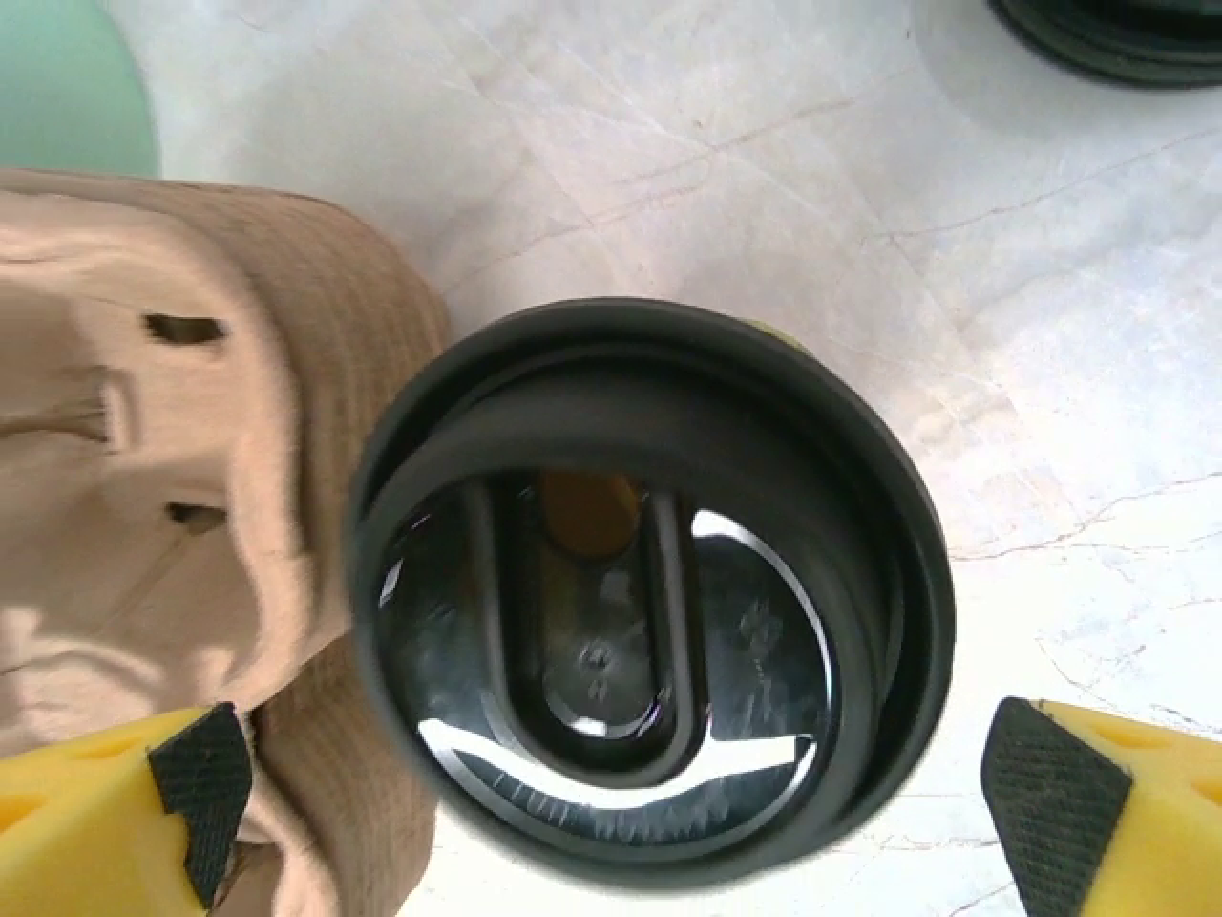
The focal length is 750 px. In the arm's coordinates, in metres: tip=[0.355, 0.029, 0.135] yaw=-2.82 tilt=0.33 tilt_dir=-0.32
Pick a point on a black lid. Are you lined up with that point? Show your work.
Black lid: pixel (650, 612)
Spot straight below the gripper: (626, 716)
Offset right in the picture ≈ 0.003 m
Offset up in the picture ≈ 0.016 m
Picture right, in the arm's axes = (cos(yaw), sin(yaw)) = (cos(-2.82), sin(-2.82)) = (-0.949, -0.316)
Picture up, in the arm's axes = (-sin(yaw), cos(yaw)) = (0.316, -0.949)
Move = offset right × picture right + offset up × picture up = 0.003 × (-0.949, -0.316) + 0.016 × (0.316, -0.949) = (0.002, -0.016) m
Goal = tip + move = (0.355, 0.029) + (0.002, -0.016) = (0.357, 0.013) m
Length of the move = √(0.002² + (-0.016)²) = 0.016 m
Lined up (within 0.02 m)? 0.016 < 0.02, so yes
